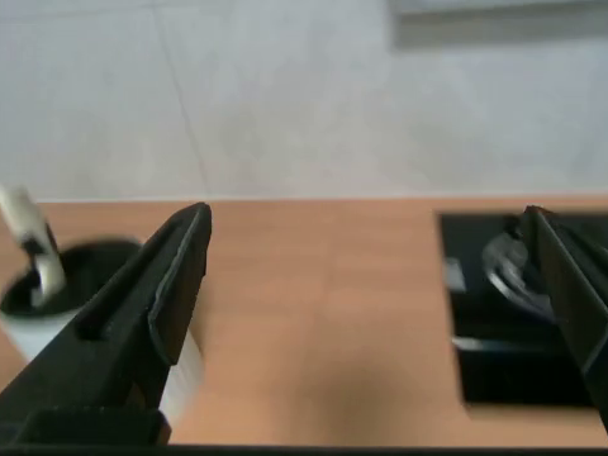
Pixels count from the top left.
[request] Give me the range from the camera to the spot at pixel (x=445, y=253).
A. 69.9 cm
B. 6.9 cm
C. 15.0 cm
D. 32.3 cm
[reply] A
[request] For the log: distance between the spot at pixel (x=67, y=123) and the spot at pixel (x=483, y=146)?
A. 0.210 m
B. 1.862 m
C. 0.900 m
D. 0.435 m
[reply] C
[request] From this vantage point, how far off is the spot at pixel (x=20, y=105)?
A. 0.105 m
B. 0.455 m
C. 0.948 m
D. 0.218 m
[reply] C
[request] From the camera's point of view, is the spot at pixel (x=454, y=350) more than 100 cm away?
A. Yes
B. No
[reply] B
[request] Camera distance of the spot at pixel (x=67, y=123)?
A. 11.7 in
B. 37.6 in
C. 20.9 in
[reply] B
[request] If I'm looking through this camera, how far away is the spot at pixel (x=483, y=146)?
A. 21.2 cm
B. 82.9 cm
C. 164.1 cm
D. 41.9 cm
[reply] B
